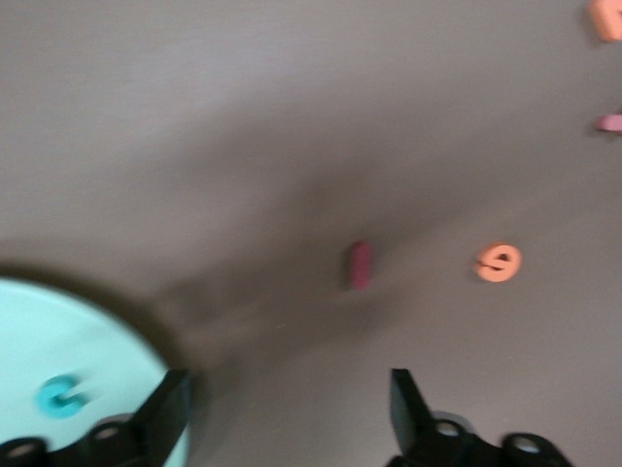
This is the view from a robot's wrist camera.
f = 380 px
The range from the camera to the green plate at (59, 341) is 20.8 centimeters.
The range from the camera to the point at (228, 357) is 23.6 centimeters.
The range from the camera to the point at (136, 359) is 20.8 centimeters.
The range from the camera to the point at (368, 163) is 21.2 centimeters.
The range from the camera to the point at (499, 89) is 21.0 centimeters.
